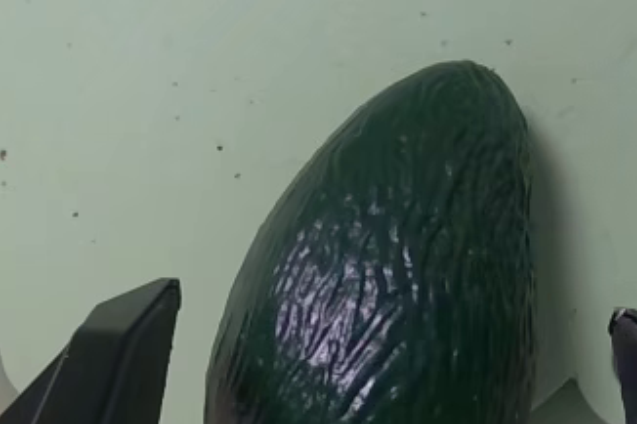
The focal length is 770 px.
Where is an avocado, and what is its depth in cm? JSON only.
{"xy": [376, 319], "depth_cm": 12.2}
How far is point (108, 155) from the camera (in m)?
0.189
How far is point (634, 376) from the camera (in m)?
0.116
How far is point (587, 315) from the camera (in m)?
0.164
